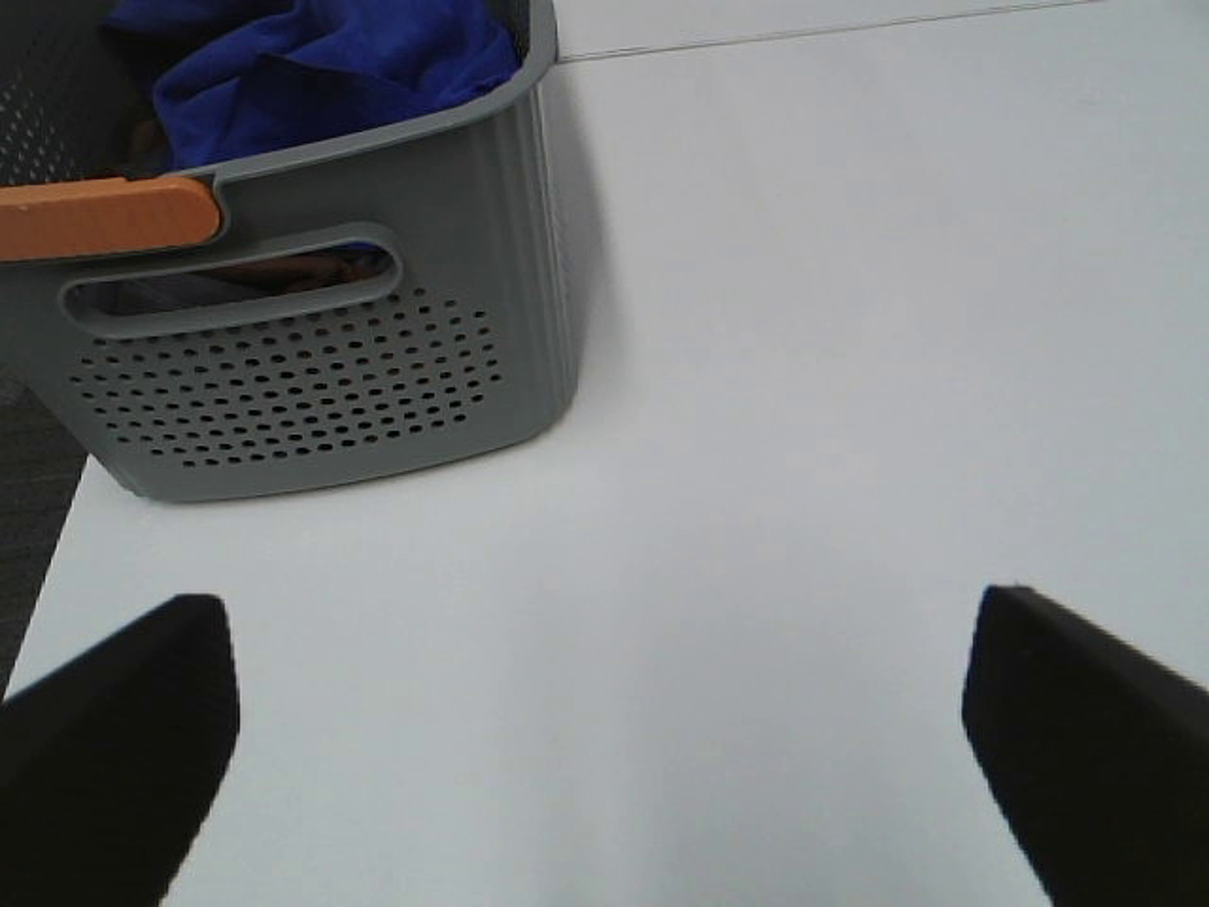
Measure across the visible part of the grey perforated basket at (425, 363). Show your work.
Physical span ≈ 23.0 cm
Opposite edges: (88, 447), (549, 199)
Apparent span = √((549 − 88)² + (447 − 199)²) = 523 px
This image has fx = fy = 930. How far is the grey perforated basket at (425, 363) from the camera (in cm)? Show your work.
Depth = focal length × physical span / apparent span = 930 × 23.0 / 523 = 40.9 cm
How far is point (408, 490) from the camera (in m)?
0.450
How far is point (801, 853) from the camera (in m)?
0.333
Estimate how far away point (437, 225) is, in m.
0.341
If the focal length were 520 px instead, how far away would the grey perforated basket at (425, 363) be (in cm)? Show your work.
Depth = focal length × physical span / apparent span = 520 × 23.0 / 523 = 22.9 cm
